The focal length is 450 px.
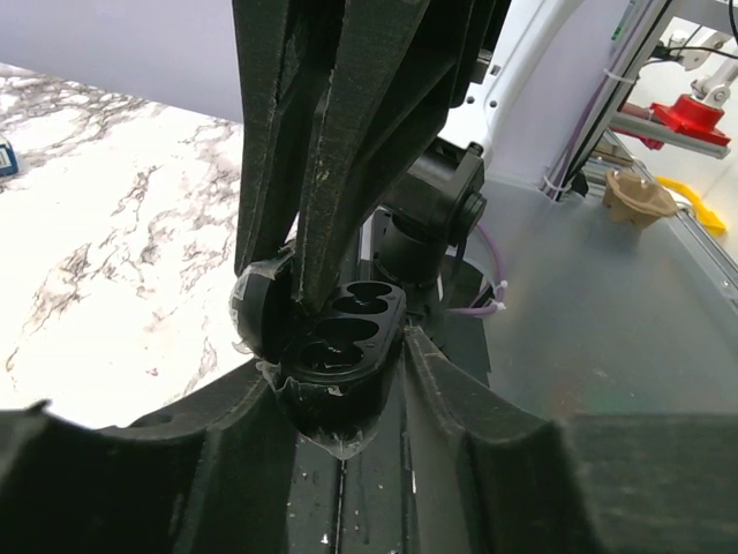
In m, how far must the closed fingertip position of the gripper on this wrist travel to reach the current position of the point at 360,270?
0.316

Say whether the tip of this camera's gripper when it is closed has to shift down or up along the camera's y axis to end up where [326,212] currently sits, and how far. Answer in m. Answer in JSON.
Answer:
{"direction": "up", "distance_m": 0.035}

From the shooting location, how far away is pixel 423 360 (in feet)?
0.361

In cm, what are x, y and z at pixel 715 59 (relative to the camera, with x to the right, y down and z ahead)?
(84.4, -54.8, 109.9)

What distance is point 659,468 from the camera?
32mm

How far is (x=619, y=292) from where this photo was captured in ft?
1.806

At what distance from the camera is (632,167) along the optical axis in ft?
2.943

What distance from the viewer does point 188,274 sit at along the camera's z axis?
39.8 cm

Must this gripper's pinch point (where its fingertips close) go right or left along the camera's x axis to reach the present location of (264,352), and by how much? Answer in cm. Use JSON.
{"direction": "left", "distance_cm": 1.8}

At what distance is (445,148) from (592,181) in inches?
21.33

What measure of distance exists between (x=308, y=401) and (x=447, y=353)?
32.4 cm

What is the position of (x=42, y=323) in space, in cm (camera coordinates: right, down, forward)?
(-24.1, 3.0, 32.6)

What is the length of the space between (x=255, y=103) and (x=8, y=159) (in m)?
0.458

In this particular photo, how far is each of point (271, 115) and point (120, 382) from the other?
0.280 meters

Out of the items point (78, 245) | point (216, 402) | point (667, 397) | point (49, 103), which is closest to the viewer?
point (216, 402)

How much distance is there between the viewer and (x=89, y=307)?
347 mm

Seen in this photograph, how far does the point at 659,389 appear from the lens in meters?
0.443

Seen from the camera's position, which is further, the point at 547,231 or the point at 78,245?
the point at 547,231

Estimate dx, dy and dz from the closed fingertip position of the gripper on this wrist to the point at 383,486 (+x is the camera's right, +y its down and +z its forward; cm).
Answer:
(1.4, 11.9, 15.6)

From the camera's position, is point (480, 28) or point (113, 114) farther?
point (113, 114)

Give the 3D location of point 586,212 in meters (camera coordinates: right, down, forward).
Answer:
(0.329, -0.107, 0.690)

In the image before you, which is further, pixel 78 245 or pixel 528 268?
pixel 528 268

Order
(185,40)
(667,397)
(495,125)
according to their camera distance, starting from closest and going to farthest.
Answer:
(495,125) < (667,397) < (185,40)

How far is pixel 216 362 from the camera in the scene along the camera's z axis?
0.340 m

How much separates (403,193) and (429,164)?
0.102 ft

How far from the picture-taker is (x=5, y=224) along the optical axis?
15.13 inches

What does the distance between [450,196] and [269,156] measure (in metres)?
0.265
